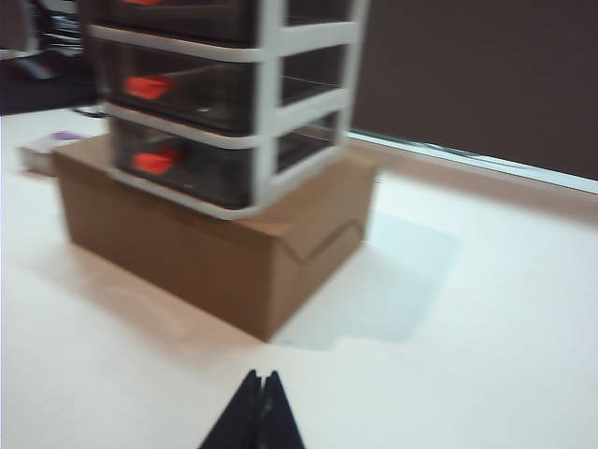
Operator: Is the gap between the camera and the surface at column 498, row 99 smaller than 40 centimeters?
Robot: No.
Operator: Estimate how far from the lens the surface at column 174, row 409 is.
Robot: The distance between the lens and the surface at column 174, row 409 is 25.7 centimeters.
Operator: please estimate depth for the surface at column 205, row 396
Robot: Looking through the camera, the surface at column 205, row 396 is about 26.6 centimeters away.
